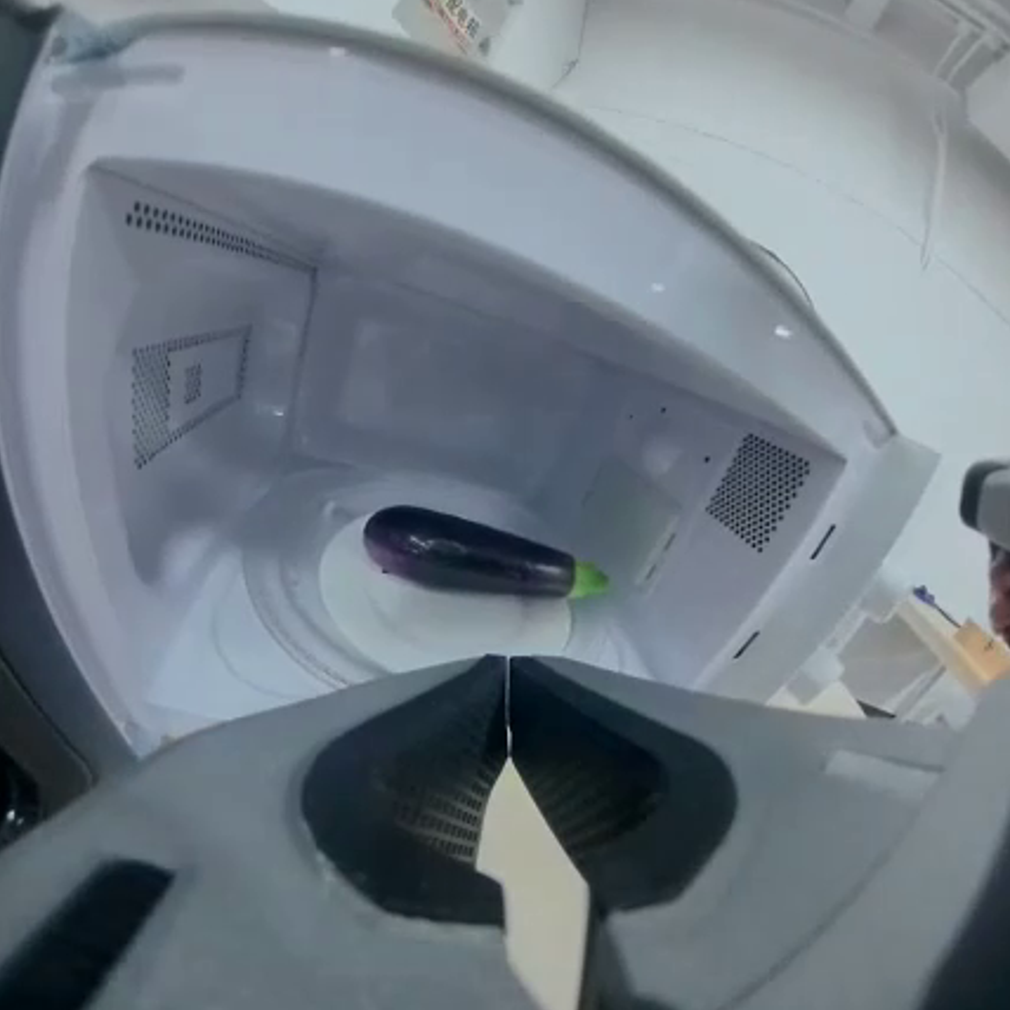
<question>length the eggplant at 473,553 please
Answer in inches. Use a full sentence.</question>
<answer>Tip to tip, the eggplant at 473,553 measures about 5.8 inches.</answer>
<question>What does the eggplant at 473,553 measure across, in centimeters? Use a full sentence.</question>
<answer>The breadth of the eggplant at 473,553 is about 4.1 centimeters.</answer>
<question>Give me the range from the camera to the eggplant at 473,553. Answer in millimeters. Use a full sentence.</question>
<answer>The estimated depth of the eggplant at 473,553 from the camera is 200 millimeters.</answer>
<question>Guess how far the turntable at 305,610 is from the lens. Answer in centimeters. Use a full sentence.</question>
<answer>The camera is separated from the turntable at 305,610 by 16.8 centimeters.</answer>
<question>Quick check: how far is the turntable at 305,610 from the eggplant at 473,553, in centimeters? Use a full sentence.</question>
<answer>The turntable at 305,610 and the eggplant at 473,553 sit about 9.7 centimeters from each other.</answer>
